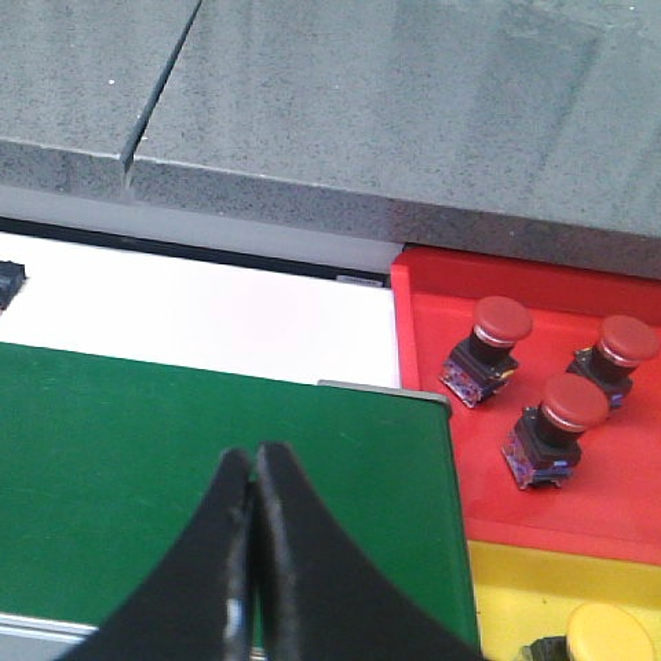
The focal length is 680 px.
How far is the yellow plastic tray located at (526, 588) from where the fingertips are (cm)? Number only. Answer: 33.3
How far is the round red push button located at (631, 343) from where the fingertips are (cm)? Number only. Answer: 39.5
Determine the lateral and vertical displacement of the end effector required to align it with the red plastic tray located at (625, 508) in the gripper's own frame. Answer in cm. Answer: right 23.2, down 19.5
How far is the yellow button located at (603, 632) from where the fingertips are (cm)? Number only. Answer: 25.9
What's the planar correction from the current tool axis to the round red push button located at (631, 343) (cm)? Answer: right 23.6, down 9.7
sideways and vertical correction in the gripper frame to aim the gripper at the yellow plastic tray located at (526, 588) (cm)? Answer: right 15.2, down 20.9
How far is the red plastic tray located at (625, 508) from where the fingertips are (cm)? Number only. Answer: 40.3
